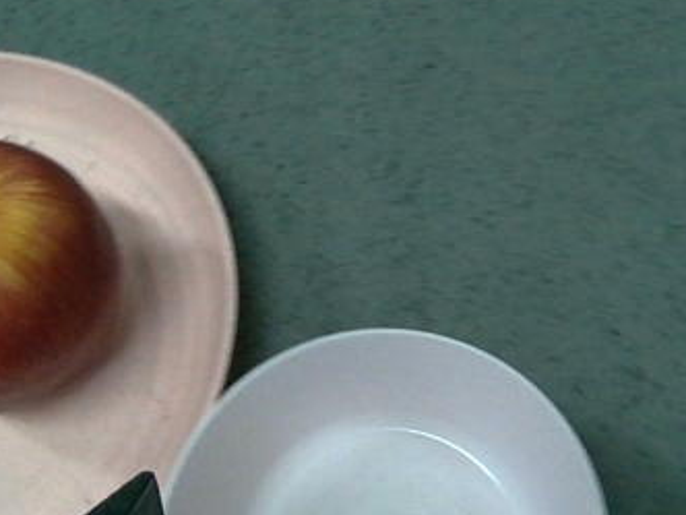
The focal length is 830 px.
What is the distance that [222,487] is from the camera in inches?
9.19

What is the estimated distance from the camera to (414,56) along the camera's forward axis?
352mm

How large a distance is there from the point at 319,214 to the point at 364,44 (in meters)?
0.09

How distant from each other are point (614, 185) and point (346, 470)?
6.02 inches

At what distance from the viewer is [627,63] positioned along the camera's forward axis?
34.3 centimetres

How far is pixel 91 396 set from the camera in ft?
0.92

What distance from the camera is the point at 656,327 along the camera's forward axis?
28.2 centimetres

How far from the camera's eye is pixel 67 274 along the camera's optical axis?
23.4 centimetres

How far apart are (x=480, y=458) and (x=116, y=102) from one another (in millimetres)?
182

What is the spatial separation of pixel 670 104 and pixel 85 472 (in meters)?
0.26

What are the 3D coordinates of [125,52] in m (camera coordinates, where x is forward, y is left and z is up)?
(0.363, 0.091, 0.086)

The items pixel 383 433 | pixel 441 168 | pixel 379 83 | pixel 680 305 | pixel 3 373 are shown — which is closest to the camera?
pixel 3 373

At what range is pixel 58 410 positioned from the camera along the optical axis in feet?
0.91

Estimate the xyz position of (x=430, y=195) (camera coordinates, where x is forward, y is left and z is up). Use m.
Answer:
(0.317, -0.034, 0.024)

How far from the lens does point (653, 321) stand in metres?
0.28

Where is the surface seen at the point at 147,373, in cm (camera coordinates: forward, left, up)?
(28.2, 6.5, -3.9)

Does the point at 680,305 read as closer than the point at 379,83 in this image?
Yes

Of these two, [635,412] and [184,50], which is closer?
[635,412]

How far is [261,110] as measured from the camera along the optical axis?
1.125 feet

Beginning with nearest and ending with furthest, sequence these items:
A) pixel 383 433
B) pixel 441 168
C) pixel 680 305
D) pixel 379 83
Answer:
1. pixel 383 433
2. pixel 680 305
3. pixel 441 168
4. pixel 379 83

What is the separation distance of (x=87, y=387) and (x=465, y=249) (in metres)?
0.14

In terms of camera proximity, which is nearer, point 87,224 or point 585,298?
point 87,224

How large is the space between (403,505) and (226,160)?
0.506ft
